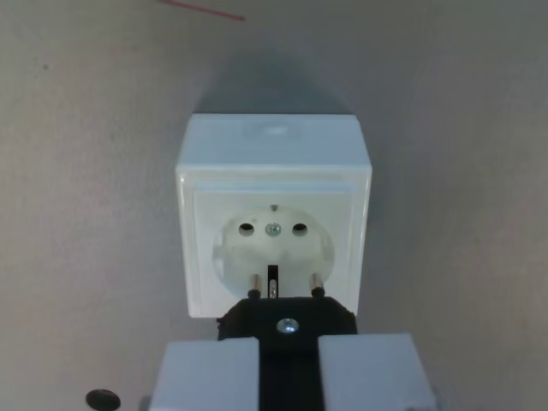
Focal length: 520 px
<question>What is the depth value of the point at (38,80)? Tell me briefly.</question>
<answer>In camera coordinates, the point at (38,80) has a depth of 19.2cm.</answer>
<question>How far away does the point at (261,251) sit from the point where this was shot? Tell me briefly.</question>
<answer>The point at (261,251) sits 18.8cm from the camera.</answer>
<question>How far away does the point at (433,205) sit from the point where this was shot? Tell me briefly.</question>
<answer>The distance from the camera to the point at (433,205) is 21.4cm.</answer>
